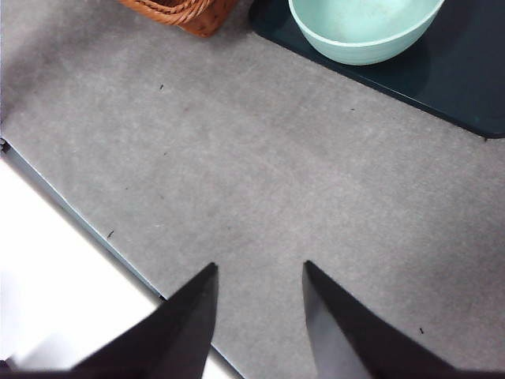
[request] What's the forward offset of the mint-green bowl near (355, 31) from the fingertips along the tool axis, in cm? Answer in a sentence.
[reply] The forward offset of the mint-green bowl near (355, 31) from the gripper's fingertips along the gripper's axis is 24.8 cm.
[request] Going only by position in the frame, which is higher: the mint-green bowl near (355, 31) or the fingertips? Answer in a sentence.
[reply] In the frame, the mint-green bowl near (355, 31) appears higher than the fingertips.
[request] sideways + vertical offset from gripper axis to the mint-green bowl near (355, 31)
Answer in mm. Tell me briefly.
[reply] Move 87 mm to the right and 87 mm up.
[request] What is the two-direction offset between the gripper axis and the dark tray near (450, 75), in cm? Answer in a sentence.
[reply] The gripper should go 15.4 cm to the right and 5.3 cm up.
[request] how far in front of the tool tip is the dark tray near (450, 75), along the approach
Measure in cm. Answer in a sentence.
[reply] Only counting the approach direction, the dark tray near (450, 75) is forward of the fingertip plane by 19.8 cm.
